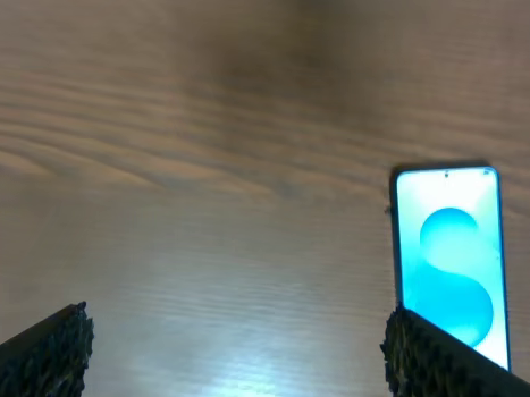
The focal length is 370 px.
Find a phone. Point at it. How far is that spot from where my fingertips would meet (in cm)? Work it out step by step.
Where the fingertips would meet: at (237, 328), depth ≈ 9.5 cm
Phone: at (444, 193), depth ≈ 25.8 cm
Ahead = object depth - fingertip depth = 25.8 - 9.5 = 16.3 cm
Right of the fingertips ≈ 14.4 cm
Down from the fingertips ≈ -3.7 cm
Total distance = √(ahead² + right² + down²) = √(16.3² + 14.4² + (-3.7)²) = 22.1 cm
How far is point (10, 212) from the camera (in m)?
0.266
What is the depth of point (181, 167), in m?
0.267
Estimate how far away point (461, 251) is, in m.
0.258
